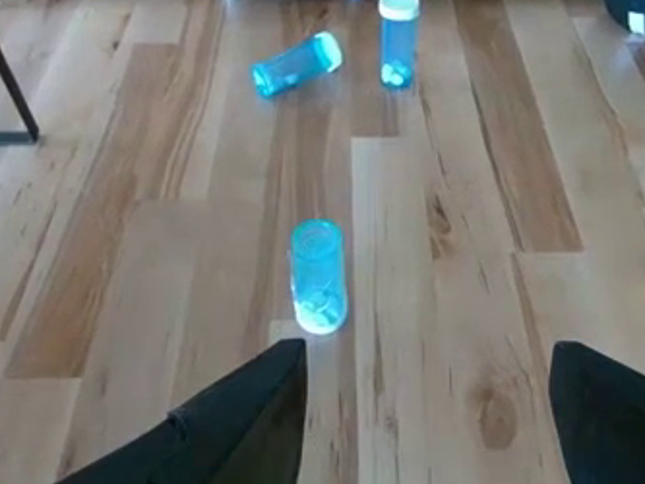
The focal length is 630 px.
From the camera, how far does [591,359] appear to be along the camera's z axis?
0.09 m

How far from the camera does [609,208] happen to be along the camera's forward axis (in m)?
0.37

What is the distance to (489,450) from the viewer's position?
0.27 m

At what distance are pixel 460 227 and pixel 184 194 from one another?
0.17m

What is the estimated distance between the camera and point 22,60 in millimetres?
489

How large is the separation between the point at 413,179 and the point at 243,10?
23.5 centimetres

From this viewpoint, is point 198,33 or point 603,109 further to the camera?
point 198,33

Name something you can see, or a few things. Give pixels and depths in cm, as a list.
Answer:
- teal bottle (316, 273): 28.6 cm

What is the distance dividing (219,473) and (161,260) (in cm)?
30.3

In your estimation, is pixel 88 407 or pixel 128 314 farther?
pixel 128 314

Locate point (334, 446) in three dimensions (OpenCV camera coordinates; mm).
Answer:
(6, 91, 278)

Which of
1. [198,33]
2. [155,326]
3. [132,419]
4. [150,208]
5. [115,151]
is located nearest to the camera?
[132,419]

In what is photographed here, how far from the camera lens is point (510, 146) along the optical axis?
0.41 m

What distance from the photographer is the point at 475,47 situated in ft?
1.58

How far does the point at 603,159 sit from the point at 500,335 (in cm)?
15.9

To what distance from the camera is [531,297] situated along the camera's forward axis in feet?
1.07

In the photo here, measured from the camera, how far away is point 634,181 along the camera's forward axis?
0.38 meters

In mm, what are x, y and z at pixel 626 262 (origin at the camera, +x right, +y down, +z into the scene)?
(171, 11, 338)
